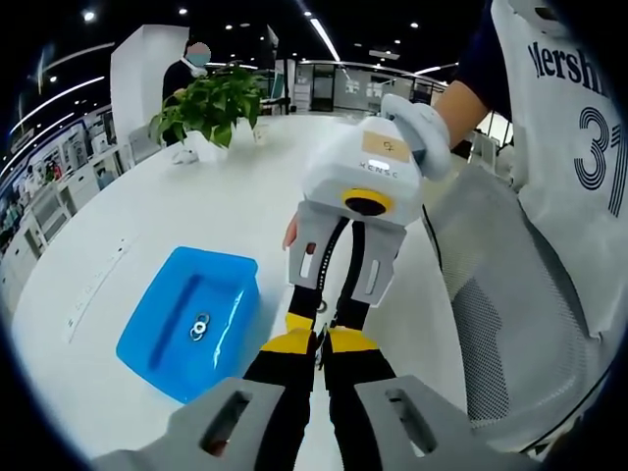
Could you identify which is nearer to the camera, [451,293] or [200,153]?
[451,293]

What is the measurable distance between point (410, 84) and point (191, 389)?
7164 mm

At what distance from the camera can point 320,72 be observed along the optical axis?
502.8 cm

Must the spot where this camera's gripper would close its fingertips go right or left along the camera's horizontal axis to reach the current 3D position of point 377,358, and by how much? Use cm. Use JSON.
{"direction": "right", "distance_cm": 2.2}

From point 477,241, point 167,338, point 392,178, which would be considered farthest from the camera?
point 477,241

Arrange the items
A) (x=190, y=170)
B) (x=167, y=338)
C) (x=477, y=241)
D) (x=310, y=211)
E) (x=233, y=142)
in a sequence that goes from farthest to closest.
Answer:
(x=233, y=142) > (x=190, y=170) > (x=477, y=241) > (x=167, y=338) > (x=310, y=211)

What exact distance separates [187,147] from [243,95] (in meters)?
0.29

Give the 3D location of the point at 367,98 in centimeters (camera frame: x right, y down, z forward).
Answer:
(154.5, -430.4, 528.9)

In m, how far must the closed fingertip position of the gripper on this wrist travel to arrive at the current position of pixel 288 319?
0.04

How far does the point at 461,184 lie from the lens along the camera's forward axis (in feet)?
1.05

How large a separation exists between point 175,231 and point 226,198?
0.14 metres

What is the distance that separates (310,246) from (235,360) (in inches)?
5.70

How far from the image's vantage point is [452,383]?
0.15 meters

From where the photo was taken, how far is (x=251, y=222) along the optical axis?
14.23 inches

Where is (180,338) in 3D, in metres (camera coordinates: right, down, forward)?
(-0.162, 0.119, 0.182)

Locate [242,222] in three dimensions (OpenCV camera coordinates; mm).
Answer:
(-136, -27, 360)

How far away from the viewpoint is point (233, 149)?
723 millimetres

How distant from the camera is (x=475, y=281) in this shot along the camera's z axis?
256mm

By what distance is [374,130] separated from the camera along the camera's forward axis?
0.320 ft

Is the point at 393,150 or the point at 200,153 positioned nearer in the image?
the point at 393,150

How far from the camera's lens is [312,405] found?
5.80 inches

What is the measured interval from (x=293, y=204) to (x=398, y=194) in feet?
1.09

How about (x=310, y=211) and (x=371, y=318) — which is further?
(x=371, y=318)

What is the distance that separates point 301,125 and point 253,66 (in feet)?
18.71

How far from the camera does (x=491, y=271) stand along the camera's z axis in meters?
0.23

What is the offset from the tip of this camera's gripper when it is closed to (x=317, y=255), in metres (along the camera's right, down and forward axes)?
(-0.004, -0.045, 0.039)

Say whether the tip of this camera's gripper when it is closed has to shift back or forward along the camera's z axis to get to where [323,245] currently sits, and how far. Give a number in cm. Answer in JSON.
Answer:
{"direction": "forward", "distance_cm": 3.9}
